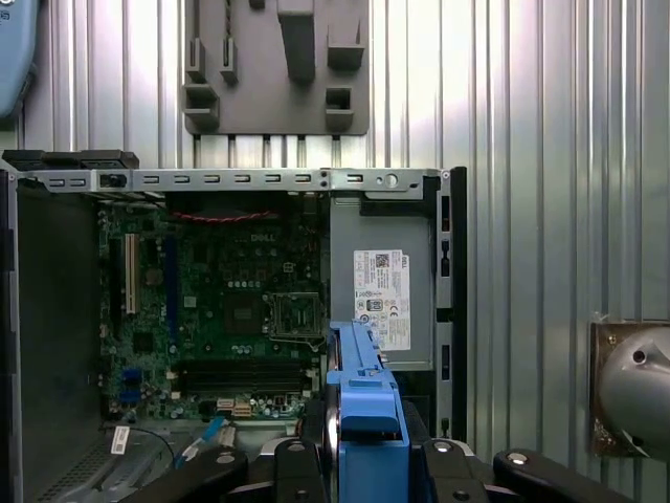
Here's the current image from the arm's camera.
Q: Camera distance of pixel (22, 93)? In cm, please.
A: 45cm
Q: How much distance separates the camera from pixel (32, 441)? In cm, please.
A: 33cm
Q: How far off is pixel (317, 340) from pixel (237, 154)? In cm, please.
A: 23cm
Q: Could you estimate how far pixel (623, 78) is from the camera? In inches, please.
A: 19in
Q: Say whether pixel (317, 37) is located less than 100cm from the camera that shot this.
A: Yes
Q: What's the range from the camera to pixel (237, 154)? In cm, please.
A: 47cm
